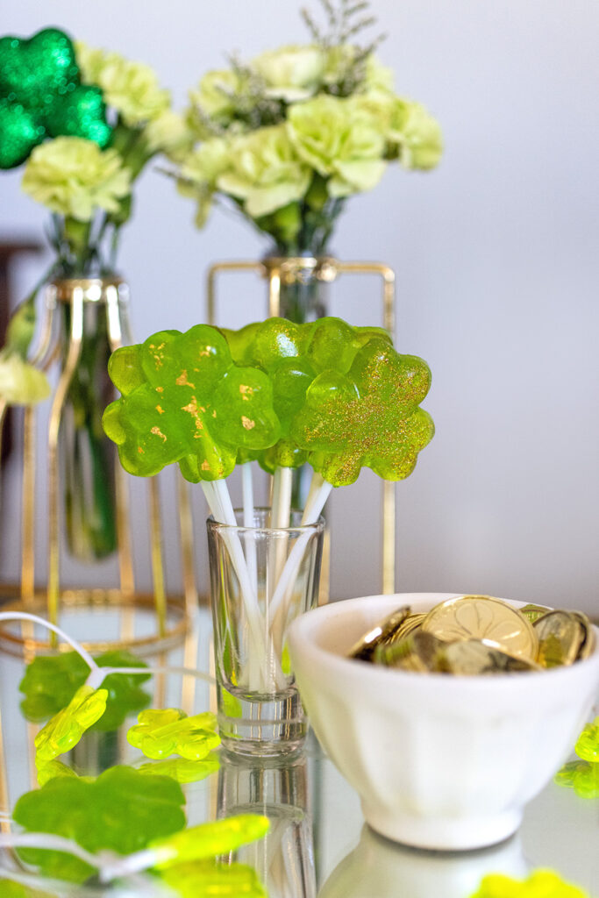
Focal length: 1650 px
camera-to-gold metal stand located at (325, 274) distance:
30.3 inches
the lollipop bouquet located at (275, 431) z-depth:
21.0 inches
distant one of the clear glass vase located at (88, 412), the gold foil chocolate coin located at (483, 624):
The clear glass vase
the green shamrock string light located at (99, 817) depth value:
19.6 inches
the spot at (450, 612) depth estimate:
20.8 inches
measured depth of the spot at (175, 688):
26.2 inches
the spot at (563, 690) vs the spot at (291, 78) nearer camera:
The spot at (563, 690)
